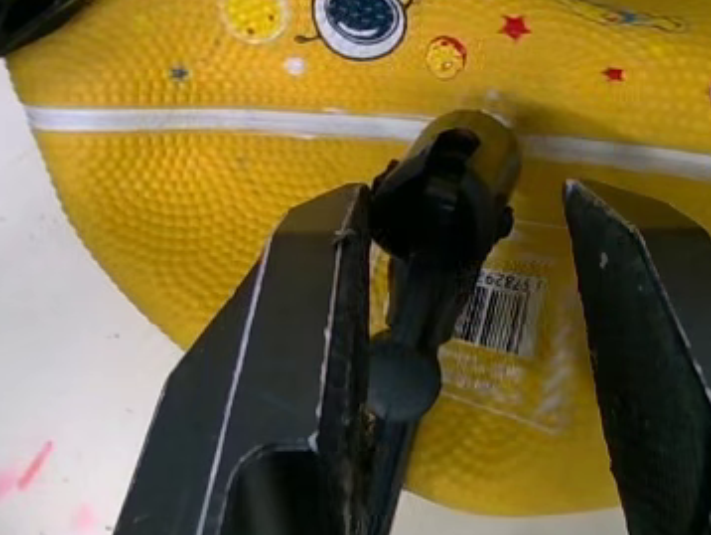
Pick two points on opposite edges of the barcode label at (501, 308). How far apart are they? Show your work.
Physical size ≈ 1.3 cm
Edge pixels: (492, 349), (511, 272)
Apparent size = √((511 − 492)² + (349 − 272)²) = 79 px
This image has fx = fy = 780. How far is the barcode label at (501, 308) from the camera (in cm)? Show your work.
Depth = focal length × physical size / apparent size = 780 × 1.3 / 79 = 12.8 cm
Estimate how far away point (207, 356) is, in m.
0.067
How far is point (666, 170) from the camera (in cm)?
11.4
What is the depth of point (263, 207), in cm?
14.5
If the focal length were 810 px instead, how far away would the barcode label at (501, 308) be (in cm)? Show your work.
Depth = focal length × physical size / apparent size = 810 × 1.3 / 79 = 13.3 cm
